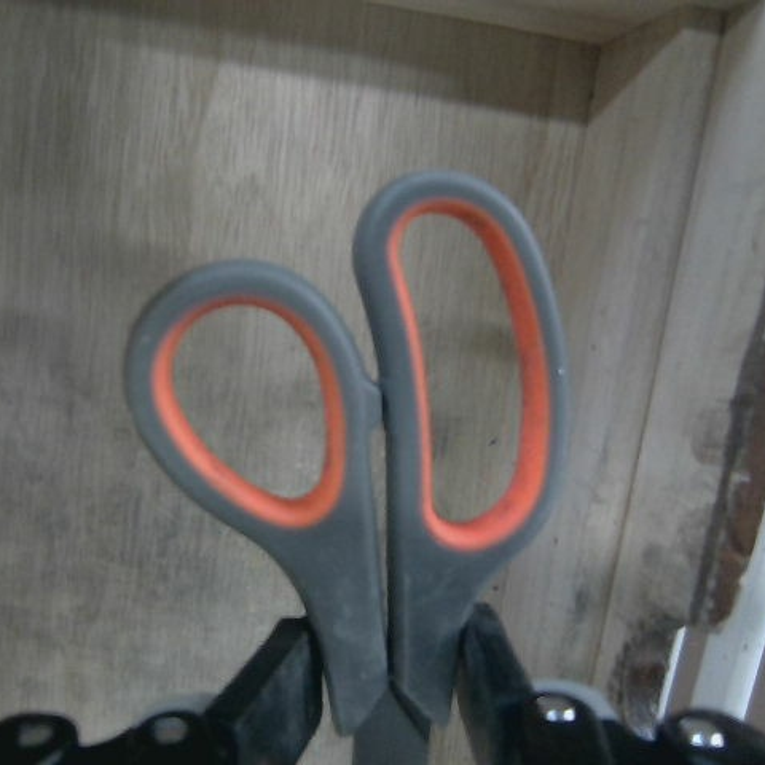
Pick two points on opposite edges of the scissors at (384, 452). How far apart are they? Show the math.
True span ≈ 7.0 cm
Edge pixels: (253, 541), (562, 334)
Span in pixels = √((562 − 253)² + (541 − 334)²) = 372 px
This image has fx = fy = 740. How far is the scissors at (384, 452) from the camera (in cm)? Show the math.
Depth = focal length × true span ÷ span in pixels = 740 × 7.0 ÷ 372 = 13.9 cm
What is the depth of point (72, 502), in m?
0.195
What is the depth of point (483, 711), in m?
0.121
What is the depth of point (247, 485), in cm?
13.3
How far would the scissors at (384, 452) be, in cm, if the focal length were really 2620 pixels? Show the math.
Depth = focal length × true span ÷ span in pixels = 2620 × 7.0 ÷ 372 = 49.3 cm
